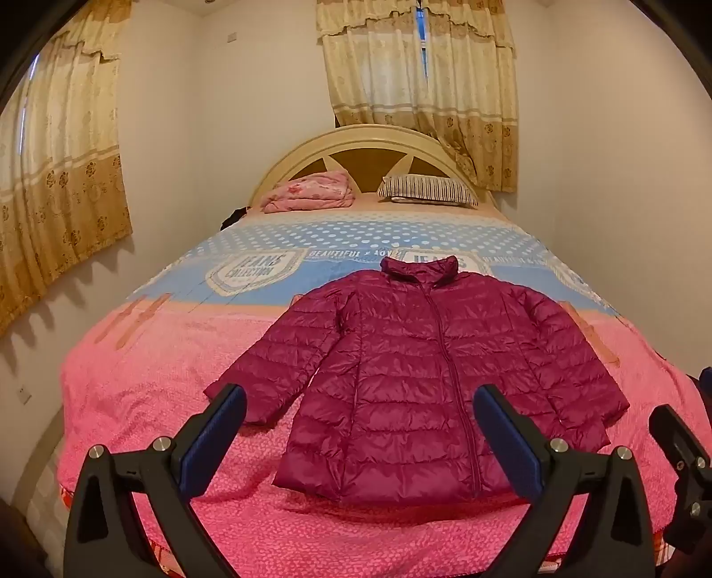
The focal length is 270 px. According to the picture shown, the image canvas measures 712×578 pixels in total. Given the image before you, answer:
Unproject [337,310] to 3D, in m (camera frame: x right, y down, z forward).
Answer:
(-0.042, 0.009, 0.545)

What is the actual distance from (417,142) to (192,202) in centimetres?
189.2

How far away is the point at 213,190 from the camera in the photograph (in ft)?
6.818

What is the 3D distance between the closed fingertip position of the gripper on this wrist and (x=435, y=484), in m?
0.228

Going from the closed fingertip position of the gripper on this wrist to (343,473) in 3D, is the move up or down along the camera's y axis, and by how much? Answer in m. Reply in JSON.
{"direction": "down", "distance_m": 0.163}

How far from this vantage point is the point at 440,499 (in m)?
0.245

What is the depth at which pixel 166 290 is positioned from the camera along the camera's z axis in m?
0.737

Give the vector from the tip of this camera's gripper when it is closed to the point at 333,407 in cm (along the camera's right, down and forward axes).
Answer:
(-3.4, 10.3, 22.5)

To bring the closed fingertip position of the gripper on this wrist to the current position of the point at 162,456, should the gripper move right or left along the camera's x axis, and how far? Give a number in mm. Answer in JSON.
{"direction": "left", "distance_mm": 60}

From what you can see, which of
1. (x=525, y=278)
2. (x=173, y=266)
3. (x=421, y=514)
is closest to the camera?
(x=421, y=514)

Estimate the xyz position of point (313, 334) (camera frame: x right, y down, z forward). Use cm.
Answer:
(-8.3, 5.2, 49.4)

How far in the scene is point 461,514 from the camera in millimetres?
261

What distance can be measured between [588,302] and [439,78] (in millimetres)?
1848

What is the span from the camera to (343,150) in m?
1.805

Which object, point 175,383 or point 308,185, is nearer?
point 175,383

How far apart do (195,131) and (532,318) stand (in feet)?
8.816

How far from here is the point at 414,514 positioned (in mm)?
272

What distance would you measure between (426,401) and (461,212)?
140.6cm

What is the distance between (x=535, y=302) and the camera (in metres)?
0.530

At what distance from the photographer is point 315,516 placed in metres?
0.278

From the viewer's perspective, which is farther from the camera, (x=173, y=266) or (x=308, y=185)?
(x=308, y=185)

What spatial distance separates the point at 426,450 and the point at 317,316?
329 mm

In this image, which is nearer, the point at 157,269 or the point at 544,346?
the point at 544,346

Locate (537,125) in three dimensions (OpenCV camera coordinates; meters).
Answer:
(1.420, -1.438, 1.473)

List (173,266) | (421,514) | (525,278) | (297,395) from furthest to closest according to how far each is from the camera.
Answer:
1. (173,266)
2. (525,278)
3. (297,395)
4. (421,514)

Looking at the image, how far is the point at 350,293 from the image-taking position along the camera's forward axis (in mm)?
582

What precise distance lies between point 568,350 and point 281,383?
1.745ft
